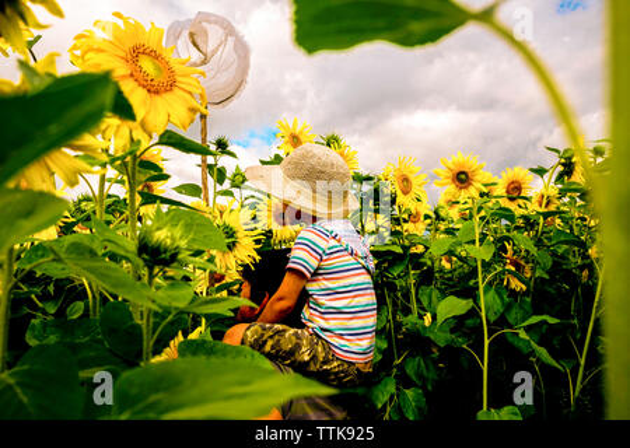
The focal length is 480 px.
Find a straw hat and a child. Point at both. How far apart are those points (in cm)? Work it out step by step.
Straw hat: pixel (308, 181), depth ~ 129.4 cm
Child: pixel (319, 275), depth ~ 113.1 cm
Gap in the image plane ~ 23.8 cm
Depth gap = 129.4 - 113.1 = 16.3 cm
Total distance = sqrt(gap in the image plane**2 + depth gap**2) = sqrt(23.8**2 + 16.3**2) = 28.8 cm
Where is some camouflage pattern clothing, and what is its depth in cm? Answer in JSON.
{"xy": [303, 353], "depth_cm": 105.9}
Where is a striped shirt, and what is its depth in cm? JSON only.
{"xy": [338, 287], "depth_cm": 112.1}
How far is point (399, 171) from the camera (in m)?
1.61
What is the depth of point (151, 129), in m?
0.52
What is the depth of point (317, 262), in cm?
110.3
